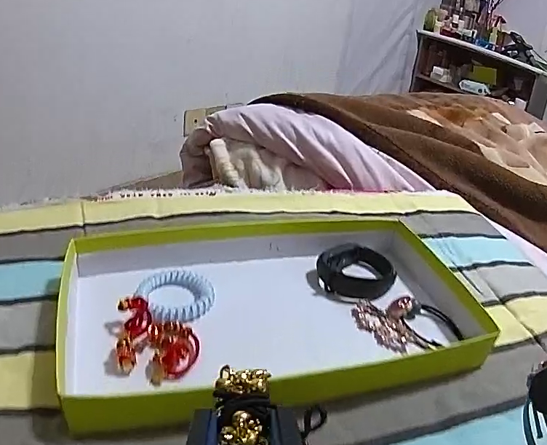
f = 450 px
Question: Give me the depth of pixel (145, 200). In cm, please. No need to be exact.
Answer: 43 cm

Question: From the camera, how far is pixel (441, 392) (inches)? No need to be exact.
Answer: 10 in

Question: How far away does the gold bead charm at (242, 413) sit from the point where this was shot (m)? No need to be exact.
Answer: 0.12 m

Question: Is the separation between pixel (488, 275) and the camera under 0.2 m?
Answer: no

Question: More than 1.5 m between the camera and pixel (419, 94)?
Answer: no

